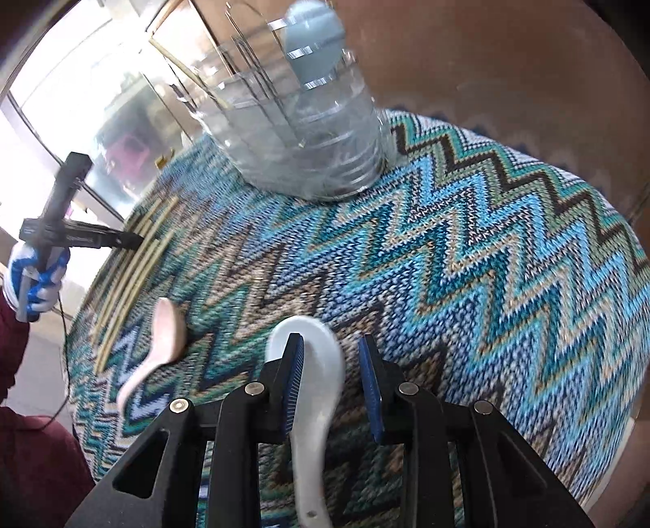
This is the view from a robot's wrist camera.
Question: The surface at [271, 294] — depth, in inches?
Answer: ~6.4 in.

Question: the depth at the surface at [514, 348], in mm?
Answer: ~102 mm.

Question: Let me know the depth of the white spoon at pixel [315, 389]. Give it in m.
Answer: ~0.116 m.

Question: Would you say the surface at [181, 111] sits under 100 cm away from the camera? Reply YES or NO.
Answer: YES.

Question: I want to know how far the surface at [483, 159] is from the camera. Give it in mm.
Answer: ~157 mm.

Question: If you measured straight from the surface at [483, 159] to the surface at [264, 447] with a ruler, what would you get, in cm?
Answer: ~25.6 cm.

